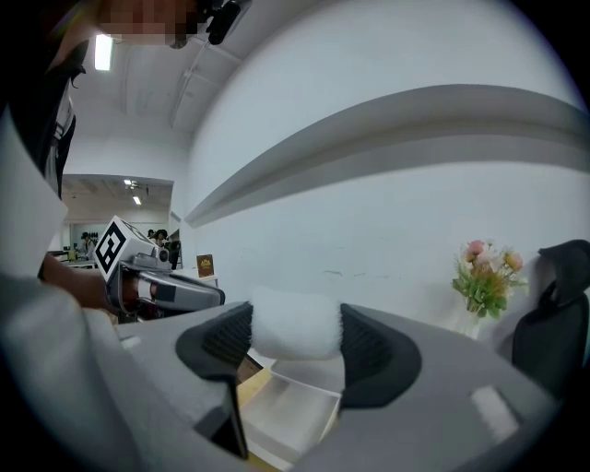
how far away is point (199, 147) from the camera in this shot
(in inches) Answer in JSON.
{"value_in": 52.6}
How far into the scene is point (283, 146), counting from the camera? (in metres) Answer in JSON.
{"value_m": 0.511}
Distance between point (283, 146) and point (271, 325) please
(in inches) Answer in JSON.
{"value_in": 23.7}
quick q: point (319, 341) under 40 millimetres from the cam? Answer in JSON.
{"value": false}
